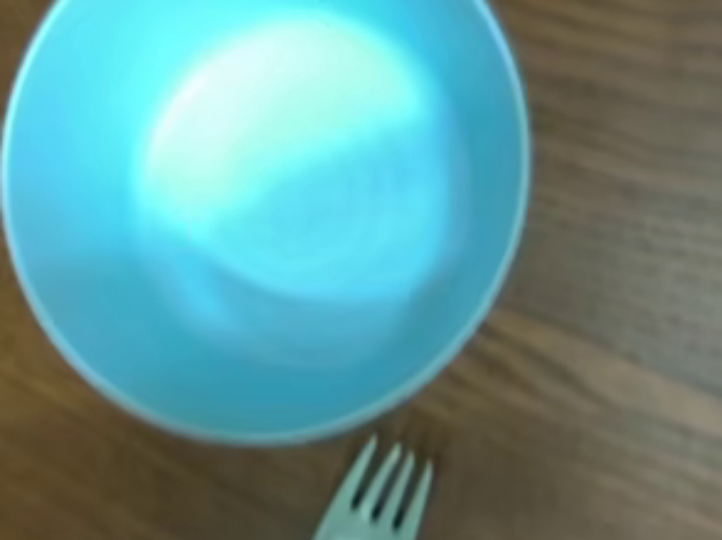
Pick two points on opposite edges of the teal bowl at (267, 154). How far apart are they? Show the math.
Real size: about 12.1 cm
Opposite edges: (1, 167), (528, 167)
Size in the image = 528 - 1 = 527 px
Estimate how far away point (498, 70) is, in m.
0.178
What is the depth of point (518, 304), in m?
0.210
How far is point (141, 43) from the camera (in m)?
0.204
